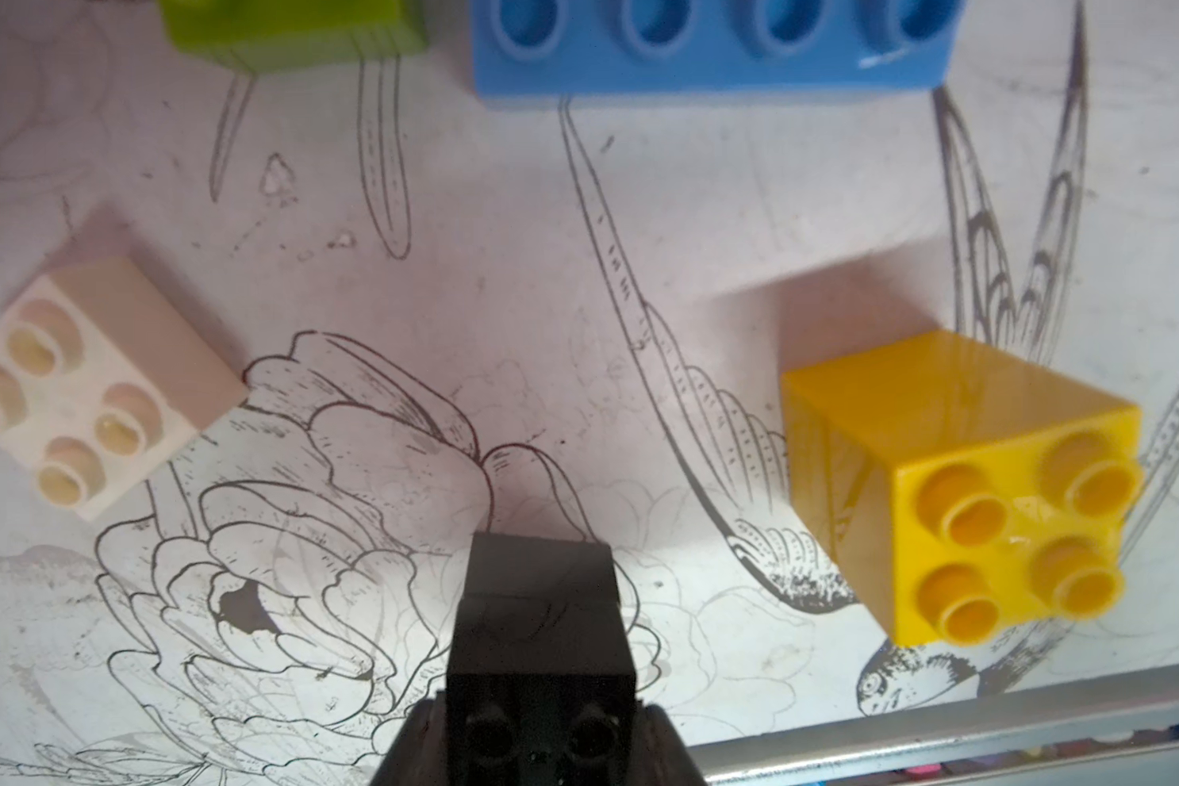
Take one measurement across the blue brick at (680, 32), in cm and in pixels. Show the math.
Actual size ≈ 6.1 cm
Edge pixels: (470, 32), (956, 32)
Size in pixels = 956 − 470 = 486 px
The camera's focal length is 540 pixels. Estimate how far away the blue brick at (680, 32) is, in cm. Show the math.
Distance from the camera = focal length × actual size ÷ size in pixels = 540 × 6.1 ÷ 486 = 6.8 cm
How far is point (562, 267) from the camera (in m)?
0.100
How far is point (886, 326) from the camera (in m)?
0.104
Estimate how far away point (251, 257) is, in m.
0.099
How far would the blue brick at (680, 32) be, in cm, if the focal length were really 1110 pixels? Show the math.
Distance from the camera = focal length × actual size ÷ size in pixels = 1110 × 6.1 ÷ 486 = 13.9 cm
